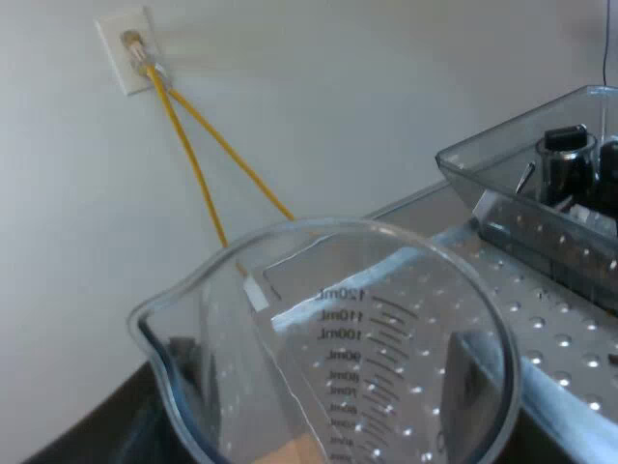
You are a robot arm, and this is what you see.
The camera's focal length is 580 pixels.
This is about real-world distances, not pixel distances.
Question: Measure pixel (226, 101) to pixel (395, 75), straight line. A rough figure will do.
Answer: The Euclidean distance from pixel (226, 101) to pixel (395, 75) measures 34cm.

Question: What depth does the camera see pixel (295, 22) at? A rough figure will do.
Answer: From the viewpoint of this photo, pixel (295, 22) is 101cm away.

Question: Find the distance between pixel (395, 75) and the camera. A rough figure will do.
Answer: Pixel (395, 75) sits 114cm from the camera.

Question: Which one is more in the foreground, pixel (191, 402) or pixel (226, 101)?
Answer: In this photo, of pixel (191, 402) and pixel (226, 101), the one closer to the camera is pixel (191, 402).

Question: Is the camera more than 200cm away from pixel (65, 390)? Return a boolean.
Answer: False

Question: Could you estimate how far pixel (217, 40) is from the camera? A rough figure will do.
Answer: From where the picture was taken, pixel (217, 40) is about 97cm away.

